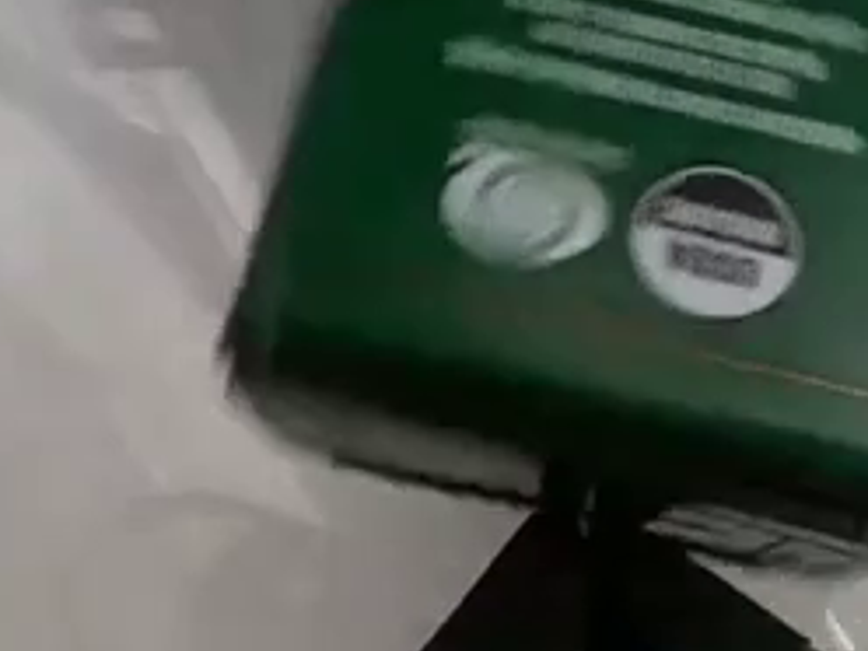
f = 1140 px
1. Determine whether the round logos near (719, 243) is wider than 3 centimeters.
no
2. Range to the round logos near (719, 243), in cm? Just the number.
9.6
